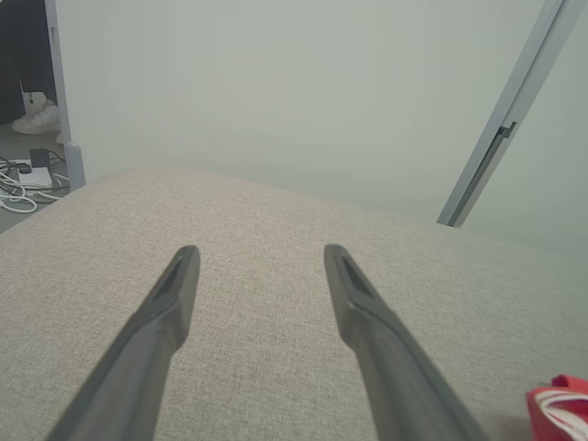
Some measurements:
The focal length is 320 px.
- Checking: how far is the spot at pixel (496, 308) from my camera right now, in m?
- 0.320 meters
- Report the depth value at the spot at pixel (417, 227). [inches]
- 18.1 inches
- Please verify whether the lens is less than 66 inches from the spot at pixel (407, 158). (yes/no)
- yes
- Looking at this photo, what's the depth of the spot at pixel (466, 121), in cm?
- 68.0 centimeters
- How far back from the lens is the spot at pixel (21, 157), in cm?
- 128.4 centimeters
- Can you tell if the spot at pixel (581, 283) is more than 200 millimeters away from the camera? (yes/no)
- yes
